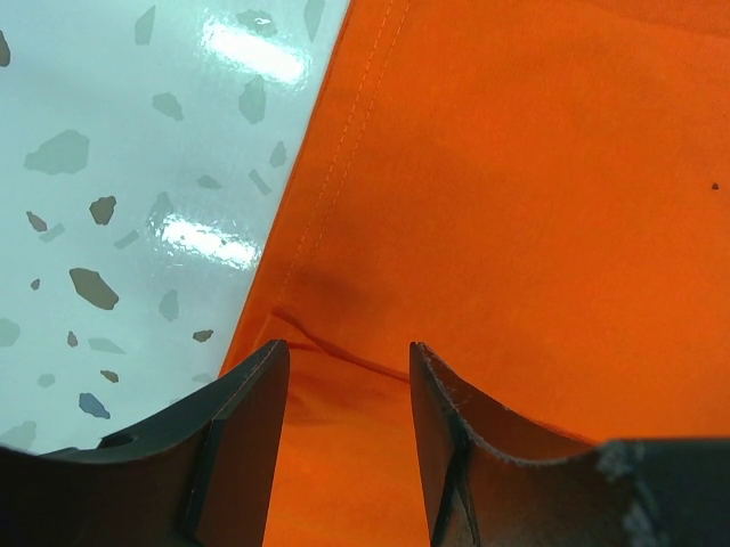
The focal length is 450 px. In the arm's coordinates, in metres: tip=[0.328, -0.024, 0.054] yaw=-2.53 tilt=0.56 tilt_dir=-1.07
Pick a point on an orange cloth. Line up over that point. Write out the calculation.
Orange cloth: pixel (503, 202)
Spot straight below the gripper: (345, 305)
Offset right in the picture ≈ 0.066 m
Offset up in the picture ≈ 0.043 m
Picture right, in the arm's axes = (cos(yaw), sin(yaw)) = (cos(-2.53), sin(-2.53)) = (-0.819, -0.574)
Picture up, in the arm's axes = (-sin(yaw), cos(yaw)) = (0.574, -0.819)
Move = offset right × picture right + offset up × picture up = 0.066 × (-0.819, -0.574) + 0.043 × (0.574, -0.819) = (-0.029, -0.073) m
Target = tip + move = (0.328, -0.024) + (-0.029, -0.073) = (0.299, -0.097) m
Length of the move = √((-0.029)² + (-0.073)²) = 0.079 m
Lined up before moving (within 0.02 m)? 0.079 ≥ 0.02, so no
